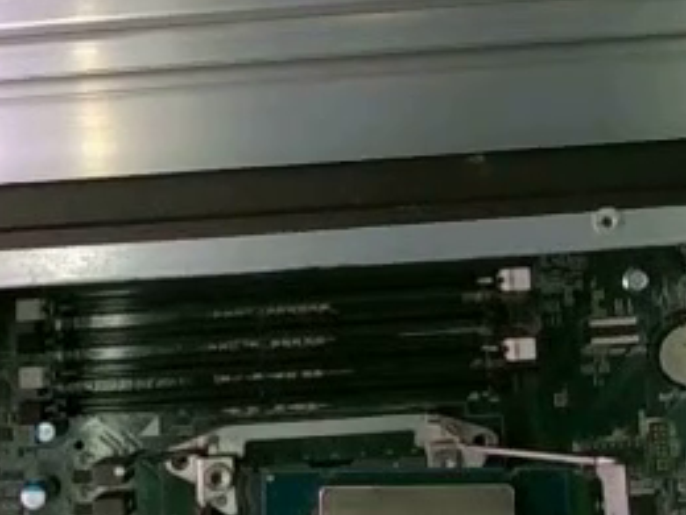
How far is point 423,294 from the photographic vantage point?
0.33 meters

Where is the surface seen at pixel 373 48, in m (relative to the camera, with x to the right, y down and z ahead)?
(0.011, -0.074, 0.364)

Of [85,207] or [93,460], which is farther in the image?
[93,460]

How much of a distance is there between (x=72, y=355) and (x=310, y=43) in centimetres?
13.3

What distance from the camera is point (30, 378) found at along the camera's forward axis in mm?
319

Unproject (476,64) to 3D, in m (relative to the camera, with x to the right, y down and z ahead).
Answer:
(0.047, -0.068, 0.363)

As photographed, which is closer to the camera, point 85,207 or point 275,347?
point 85,207

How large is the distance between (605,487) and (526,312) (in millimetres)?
57

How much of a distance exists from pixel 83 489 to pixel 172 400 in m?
0.04

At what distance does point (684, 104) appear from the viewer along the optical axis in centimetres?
36.0

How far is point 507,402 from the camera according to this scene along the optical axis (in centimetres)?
33.2

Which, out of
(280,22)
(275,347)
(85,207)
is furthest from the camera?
(280,22)

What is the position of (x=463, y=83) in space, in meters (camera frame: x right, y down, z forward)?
(0.042, -0.061, 0.363)

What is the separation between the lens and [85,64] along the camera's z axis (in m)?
0.37

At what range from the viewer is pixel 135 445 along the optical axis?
0.34 m

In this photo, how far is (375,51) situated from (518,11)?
52 millimetres

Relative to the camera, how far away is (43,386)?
0.33 meters

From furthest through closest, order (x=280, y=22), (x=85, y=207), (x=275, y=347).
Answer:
1. (x=280, y=22)
2. (x=275, y=347)
3. (x=85, y=207)

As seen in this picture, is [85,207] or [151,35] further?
[151,35]

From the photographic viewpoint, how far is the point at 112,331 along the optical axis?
0.33m

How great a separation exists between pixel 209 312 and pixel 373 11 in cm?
12.1

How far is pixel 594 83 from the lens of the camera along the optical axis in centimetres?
36.1

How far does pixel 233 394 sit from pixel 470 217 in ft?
0.55
